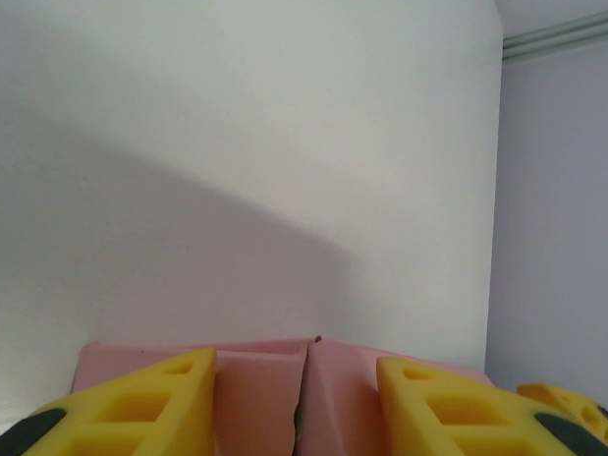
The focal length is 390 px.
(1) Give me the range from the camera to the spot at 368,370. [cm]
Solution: 9.0 centimetres.
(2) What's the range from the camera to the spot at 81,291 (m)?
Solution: 0.134 metres.
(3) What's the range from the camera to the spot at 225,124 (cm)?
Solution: 18.5 centimetres.
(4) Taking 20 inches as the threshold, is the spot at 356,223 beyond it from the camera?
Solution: No.
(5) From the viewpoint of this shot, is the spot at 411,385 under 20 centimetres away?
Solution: Yes.
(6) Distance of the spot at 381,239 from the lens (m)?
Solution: 0.317 metres.
